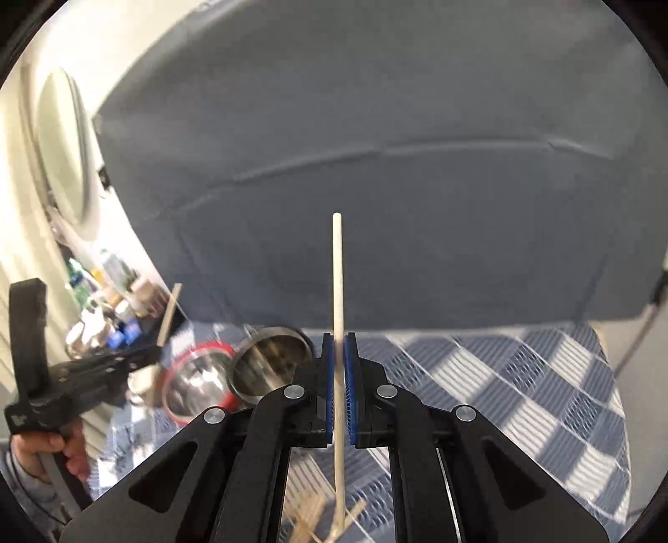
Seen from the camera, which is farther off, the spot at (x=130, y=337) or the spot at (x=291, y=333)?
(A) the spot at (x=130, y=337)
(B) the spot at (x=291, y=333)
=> A
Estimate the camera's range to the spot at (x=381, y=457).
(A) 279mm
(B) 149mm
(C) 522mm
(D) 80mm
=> A
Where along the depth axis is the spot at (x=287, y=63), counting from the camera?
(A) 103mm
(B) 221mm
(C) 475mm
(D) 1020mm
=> B
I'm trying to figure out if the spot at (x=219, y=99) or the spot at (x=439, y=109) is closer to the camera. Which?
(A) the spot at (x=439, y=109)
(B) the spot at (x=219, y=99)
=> A
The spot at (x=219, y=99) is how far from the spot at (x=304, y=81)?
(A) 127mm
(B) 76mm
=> A
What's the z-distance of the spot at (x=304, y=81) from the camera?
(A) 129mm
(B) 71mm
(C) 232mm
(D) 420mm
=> C
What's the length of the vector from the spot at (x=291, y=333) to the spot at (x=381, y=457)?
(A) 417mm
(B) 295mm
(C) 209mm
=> C
